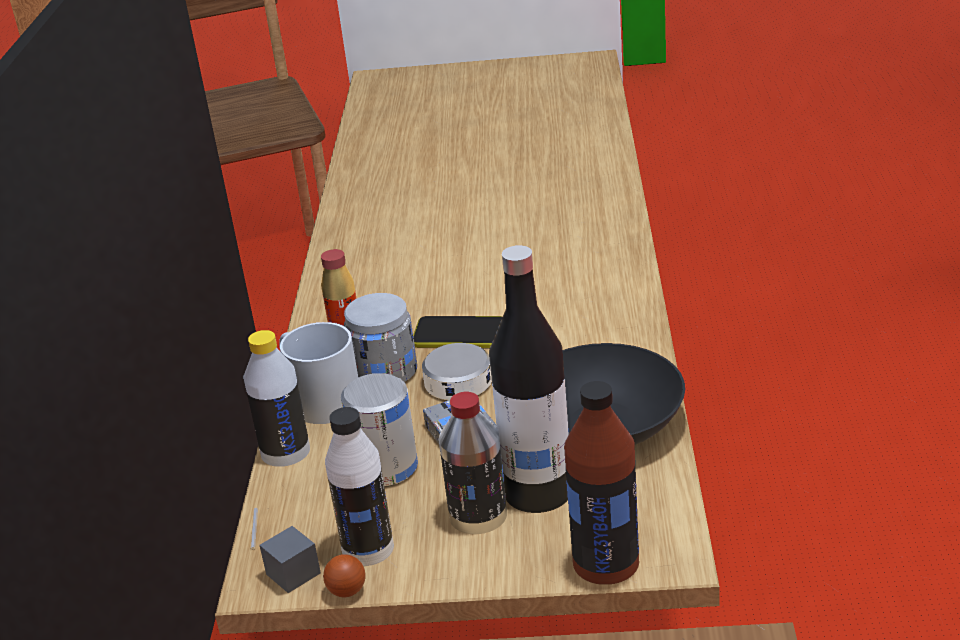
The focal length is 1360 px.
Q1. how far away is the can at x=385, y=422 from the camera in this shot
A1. 148 cm.

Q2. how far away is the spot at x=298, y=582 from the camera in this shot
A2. 140 cm.

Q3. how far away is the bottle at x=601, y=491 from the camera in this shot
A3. 130 cm.

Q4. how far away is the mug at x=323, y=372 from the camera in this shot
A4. 161 cm.

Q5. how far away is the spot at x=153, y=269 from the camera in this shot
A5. 226 cm.

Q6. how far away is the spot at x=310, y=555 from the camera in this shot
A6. 140 cm.

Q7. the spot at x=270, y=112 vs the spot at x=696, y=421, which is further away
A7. The spot at x=270, y=112.

